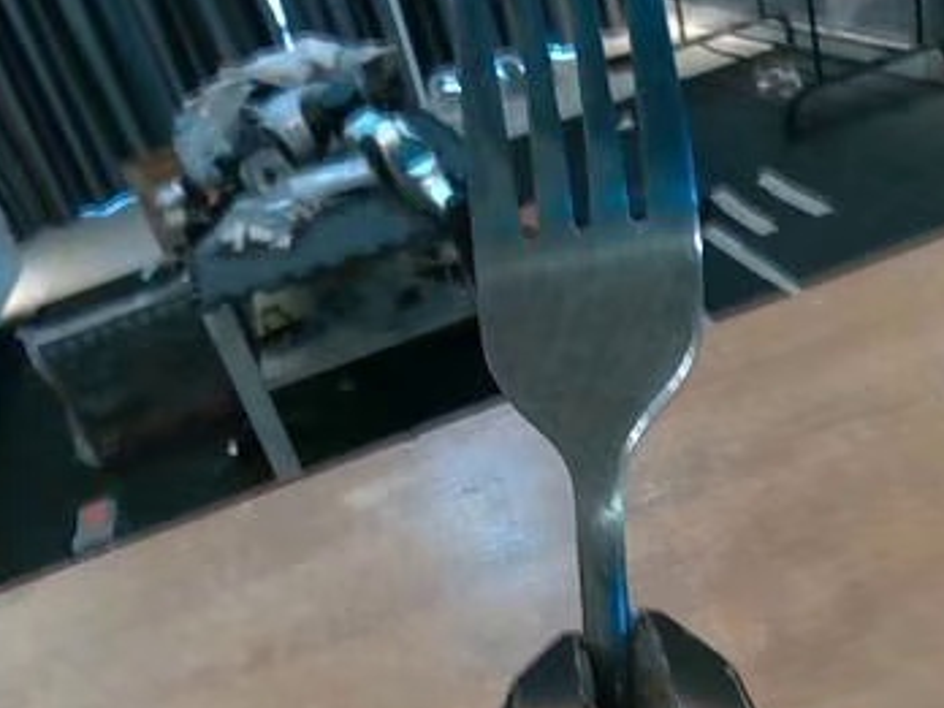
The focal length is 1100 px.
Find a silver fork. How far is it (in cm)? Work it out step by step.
Position in the image: (592, 291)
Edge pixels: (479, 288), (701, 268)
Size in the image = √((701 − 479)² + (288 − 268)²) = 223 px
Real size ≈ 2.4 cm
Depth = focal length × real size ÷ size in the image = 1100 × 2.4 ÷ 223 = 11.8 cm
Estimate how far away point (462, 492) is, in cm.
46.0
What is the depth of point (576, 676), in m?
0.096
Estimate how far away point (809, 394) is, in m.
0.451
